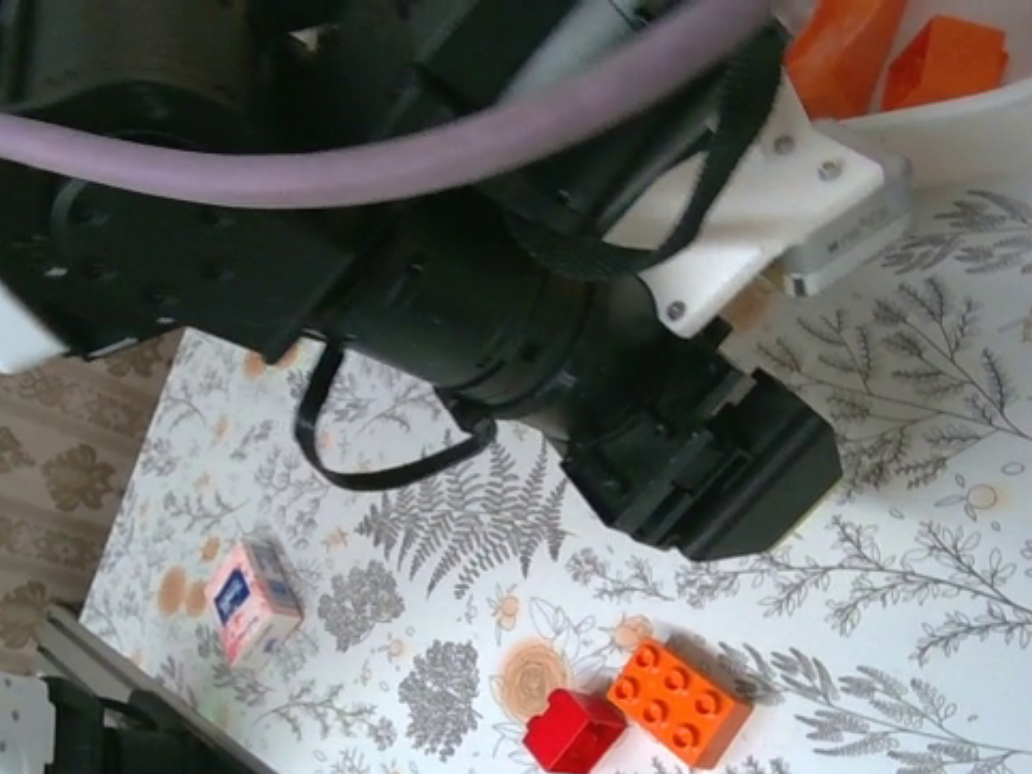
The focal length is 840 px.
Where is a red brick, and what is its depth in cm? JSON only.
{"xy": [574, 732], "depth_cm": 34.9}
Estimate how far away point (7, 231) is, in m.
0.158
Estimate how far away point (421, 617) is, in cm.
47.0
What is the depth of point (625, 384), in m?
0.245
